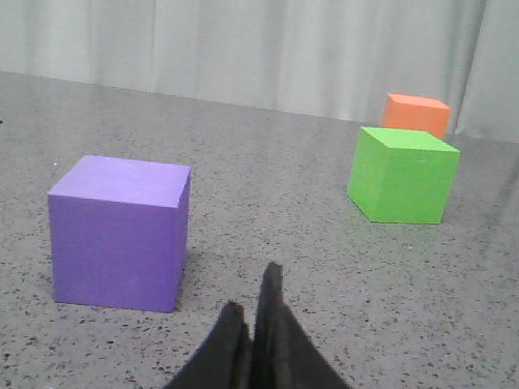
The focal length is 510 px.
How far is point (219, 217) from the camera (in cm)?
37.6
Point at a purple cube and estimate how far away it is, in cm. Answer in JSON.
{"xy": [117, 209], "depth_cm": 23.7}
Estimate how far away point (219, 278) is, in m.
0.298
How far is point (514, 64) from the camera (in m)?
0.687
